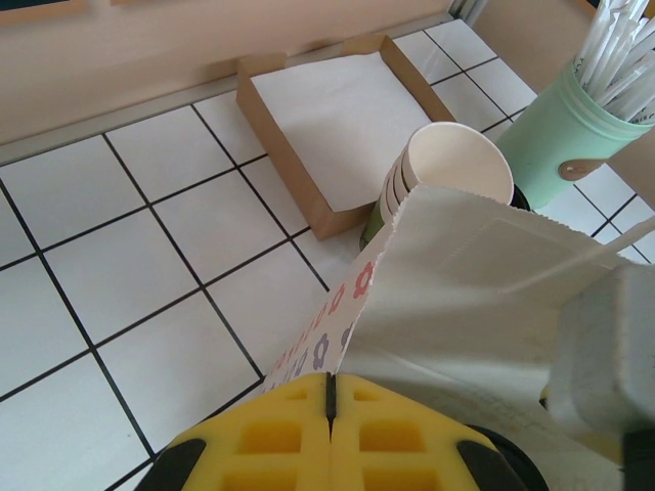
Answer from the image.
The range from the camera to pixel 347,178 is 43.2 cm.
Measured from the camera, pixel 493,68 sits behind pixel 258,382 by 29.2 cm.
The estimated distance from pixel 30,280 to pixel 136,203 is 11.1 cm.
